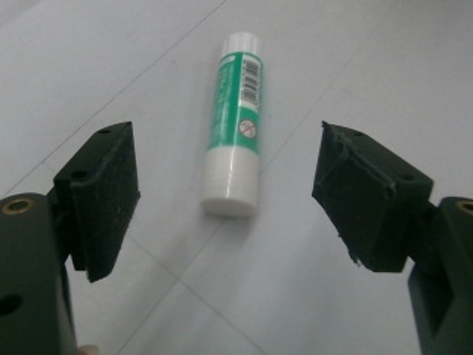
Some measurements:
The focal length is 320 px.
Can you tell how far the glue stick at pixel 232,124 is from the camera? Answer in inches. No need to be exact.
Somewhere near 6 inches.

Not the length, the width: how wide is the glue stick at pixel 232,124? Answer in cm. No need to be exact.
Around 2 centimetres across.

